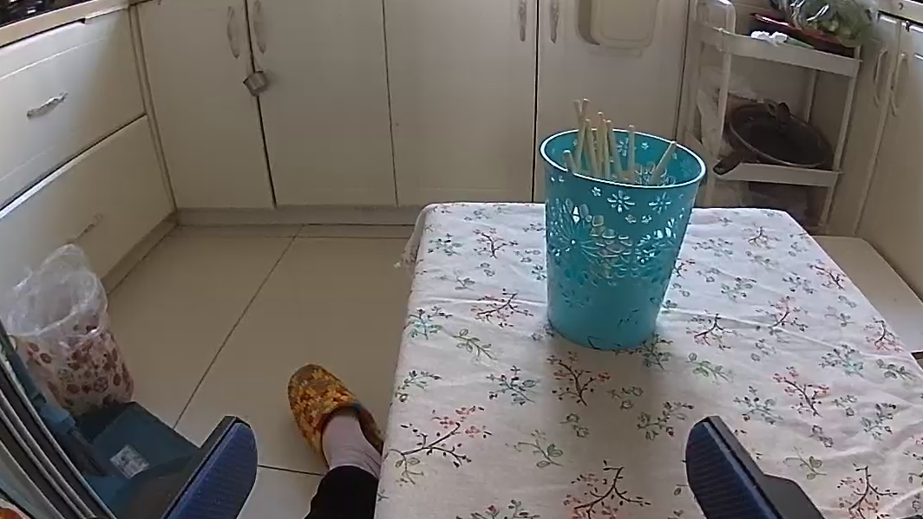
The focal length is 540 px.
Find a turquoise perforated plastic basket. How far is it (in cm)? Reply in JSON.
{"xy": [618, 249], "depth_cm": 38.5}
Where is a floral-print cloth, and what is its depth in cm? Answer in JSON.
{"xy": [646, 489], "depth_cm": 32.1}
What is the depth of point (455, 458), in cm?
34.9
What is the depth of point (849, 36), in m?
0.81
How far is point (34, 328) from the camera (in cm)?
74.0
